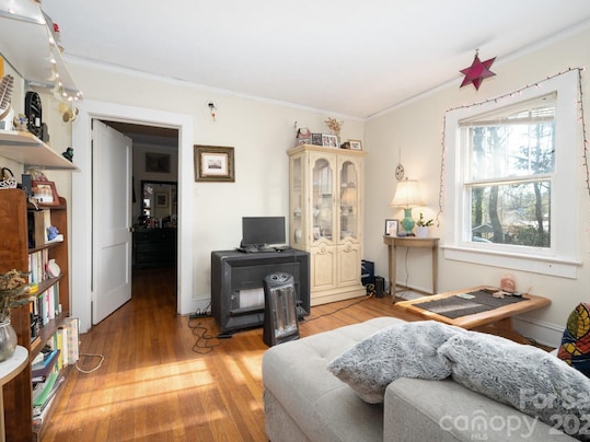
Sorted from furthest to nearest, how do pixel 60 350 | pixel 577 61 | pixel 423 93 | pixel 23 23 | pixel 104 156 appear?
pixel 423 93 > pixel 104 156 > pixel 577 61 > pixel 60 350 > pixel 23 23

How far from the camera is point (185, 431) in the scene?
4.72 ft

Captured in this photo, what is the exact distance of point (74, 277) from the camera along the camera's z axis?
8.32 feet

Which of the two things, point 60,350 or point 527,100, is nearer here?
point 60,350

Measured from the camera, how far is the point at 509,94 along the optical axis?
2694mm

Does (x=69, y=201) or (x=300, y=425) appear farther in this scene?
(x=69, y=201)

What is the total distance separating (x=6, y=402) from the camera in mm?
1257

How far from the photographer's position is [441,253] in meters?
3.31

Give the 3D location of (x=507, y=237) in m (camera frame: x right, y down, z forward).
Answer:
(2.07, 0.17, 2.86)

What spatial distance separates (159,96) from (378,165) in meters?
2.91

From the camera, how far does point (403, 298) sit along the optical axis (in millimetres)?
3648

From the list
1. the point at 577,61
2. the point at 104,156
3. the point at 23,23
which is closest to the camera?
the point at 23,23

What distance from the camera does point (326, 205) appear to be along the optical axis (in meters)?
3.62

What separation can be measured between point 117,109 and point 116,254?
61.1 inches

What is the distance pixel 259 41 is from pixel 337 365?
2.50m

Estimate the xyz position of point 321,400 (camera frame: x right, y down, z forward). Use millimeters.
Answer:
(88, 624, 978)

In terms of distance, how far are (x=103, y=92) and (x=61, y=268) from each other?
67.7 inches

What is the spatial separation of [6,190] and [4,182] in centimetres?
16

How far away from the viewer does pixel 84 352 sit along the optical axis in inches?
86.0

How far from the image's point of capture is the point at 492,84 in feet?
9.30

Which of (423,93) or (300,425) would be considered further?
(423,93)

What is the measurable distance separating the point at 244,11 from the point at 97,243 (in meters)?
2.49

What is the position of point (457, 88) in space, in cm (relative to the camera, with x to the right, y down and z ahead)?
(173, -143, 310)
